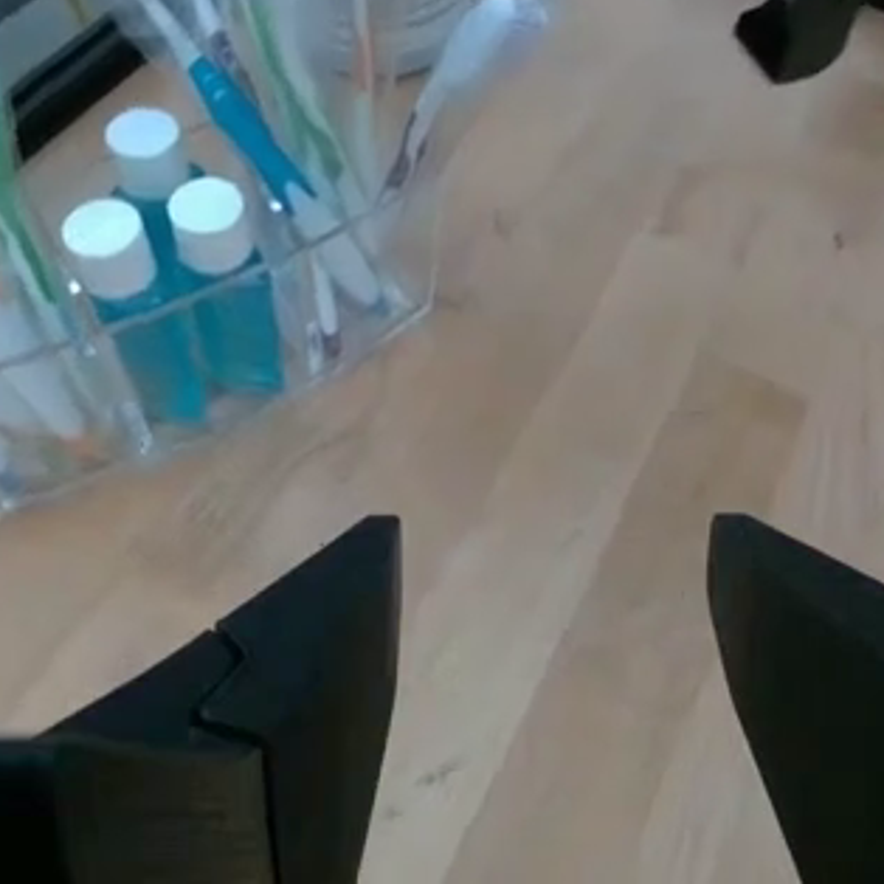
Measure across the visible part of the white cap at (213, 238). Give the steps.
Real size ≈ 2.9 cm
Endpoints: (200, 178), (221, 275)
Apparent size = √((221 - 200)² + (275 - 178)²) = 99 px
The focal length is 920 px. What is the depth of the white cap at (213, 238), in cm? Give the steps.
Distance from the camera = focal length · real size / apparent size = 920 · 2.9 / 99 = 26.9 cm
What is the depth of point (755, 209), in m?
0.418
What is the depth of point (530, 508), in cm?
32.8
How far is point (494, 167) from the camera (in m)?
0.421
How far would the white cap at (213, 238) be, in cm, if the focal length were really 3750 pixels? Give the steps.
Distance from the camera = focal length · real size / apparent size = 3750 · 2.9 / 99 = 109.8 cm
